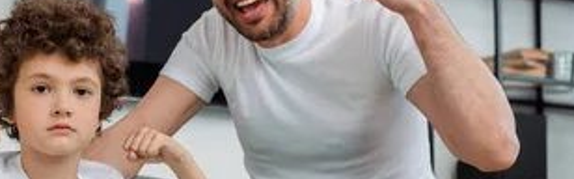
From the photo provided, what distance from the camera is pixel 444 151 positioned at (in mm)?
4048

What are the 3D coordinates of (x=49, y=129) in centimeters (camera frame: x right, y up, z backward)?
(-31, -5, -161)

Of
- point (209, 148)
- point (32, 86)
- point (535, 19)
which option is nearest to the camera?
point (32, 86)

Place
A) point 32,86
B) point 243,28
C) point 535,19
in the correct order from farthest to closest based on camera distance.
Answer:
point 535,19 > point 243,28 > point 32,86

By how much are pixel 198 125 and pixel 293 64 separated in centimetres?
151

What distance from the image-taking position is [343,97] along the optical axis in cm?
208

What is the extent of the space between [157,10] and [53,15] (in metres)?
1.74

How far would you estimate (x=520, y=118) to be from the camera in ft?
12.9

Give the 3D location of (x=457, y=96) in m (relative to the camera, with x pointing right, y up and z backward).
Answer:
(0.25, -0.01, -1.84)

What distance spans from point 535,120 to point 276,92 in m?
2.01

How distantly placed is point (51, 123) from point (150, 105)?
560 mm

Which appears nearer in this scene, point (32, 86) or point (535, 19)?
point (32, 86)

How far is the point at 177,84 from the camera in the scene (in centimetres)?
218

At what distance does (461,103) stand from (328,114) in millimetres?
293

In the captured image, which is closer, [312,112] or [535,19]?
[312,112]

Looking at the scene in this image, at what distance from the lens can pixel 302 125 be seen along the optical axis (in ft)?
6.82

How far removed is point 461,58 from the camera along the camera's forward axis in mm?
1857

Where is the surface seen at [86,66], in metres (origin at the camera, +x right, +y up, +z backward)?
(-0.27, 0.03, -1.67)

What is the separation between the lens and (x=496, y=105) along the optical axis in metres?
1.87

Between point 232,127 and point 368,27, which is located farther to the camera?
point 232,127

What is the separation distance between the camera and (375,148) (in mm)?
2076

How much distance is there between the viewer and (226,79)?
2.17 m

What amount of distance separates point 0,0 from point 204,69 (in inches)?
50.7
